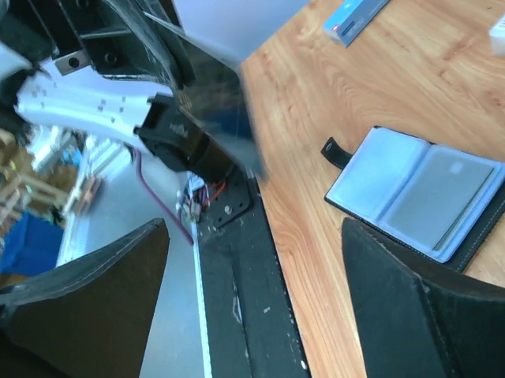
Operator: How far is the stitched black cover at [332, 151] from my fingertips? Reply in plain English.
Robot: Roughly 10.1 inches.
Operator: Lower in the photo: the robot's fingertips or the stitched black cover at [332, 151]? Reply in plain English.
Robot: In the photo, the robot's fingertips appear lower than the stitched black cover at [332, 151].
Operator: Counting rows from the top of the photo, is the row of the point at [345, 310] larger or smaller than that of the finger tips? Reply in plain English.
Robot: The row number is larger for the point at [345, 310].
